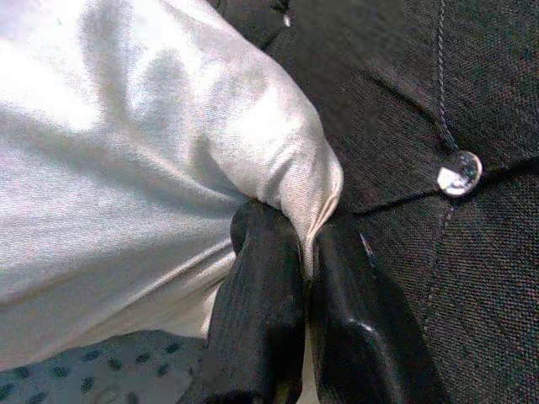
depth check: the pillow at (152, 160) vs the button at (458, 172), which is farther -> the button
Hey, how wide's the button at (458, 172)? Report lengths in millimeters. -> 16 millimeters
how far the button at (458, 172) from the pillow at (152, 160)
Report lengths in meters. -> 0.10 meters
